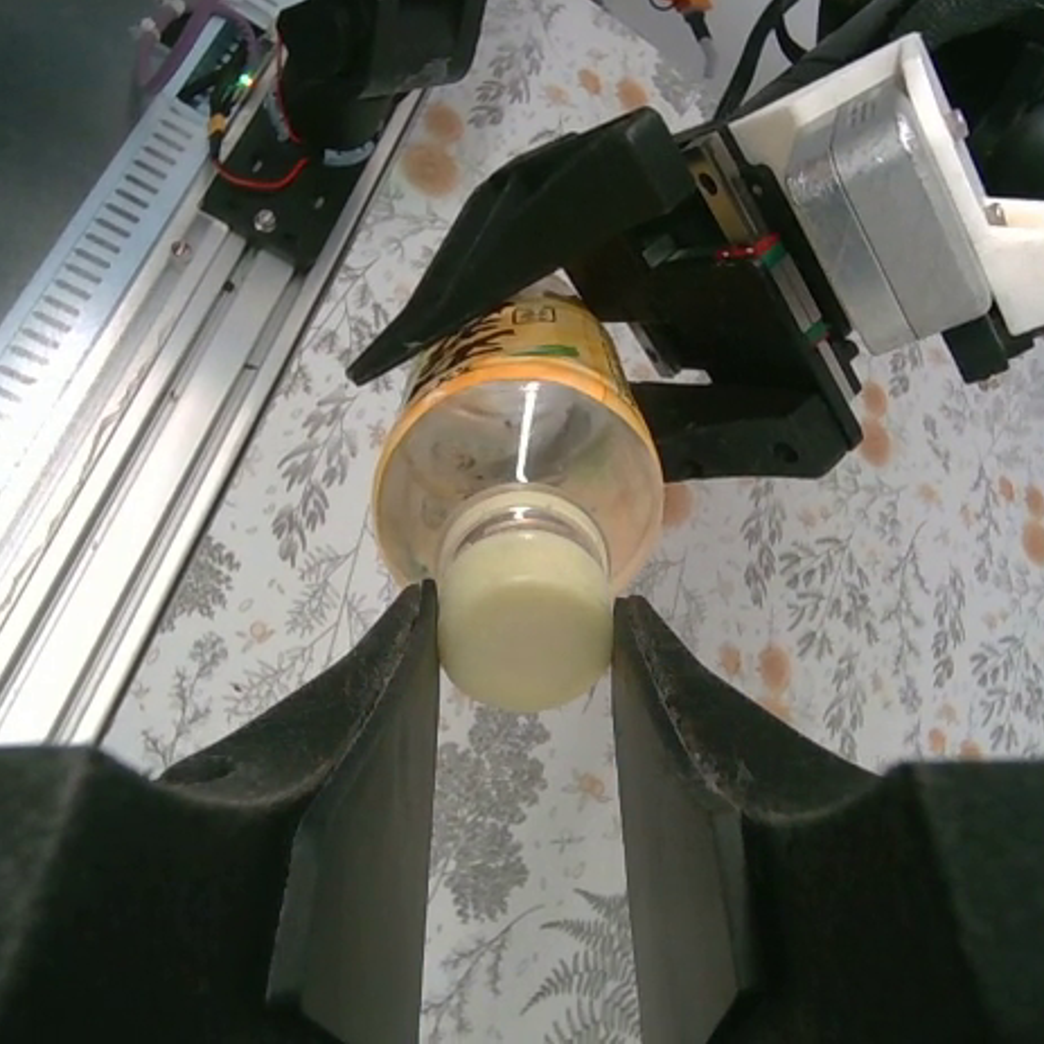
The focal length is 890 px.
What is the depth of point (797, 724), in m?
0.609
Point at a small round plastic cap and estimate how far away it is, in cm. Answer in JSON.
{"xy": [524, 632], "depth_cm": 12.3}
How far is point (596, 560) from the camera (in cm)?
15.4
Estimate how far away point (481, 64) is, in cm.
63.2
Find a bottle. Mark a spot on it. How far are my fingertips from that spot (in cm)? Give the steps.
Where the fingertips would meet: pixel (530, 613), depth ≈ 14.9 cm
Bottle: pixel (519, 470), depth ≈ 17.5 cm
Ahead = object depth − fingertip depth = 17.5 − 14.9 = 2.6 cm
Right of the fingertips ≈ -0.2 cm
Down from the fingertips ≈ -2.5 cm
Total distance = √(ahead² + right² + down²) = √(2.6² + (-0.2)² + (-2.5)²) = 3.6 cm
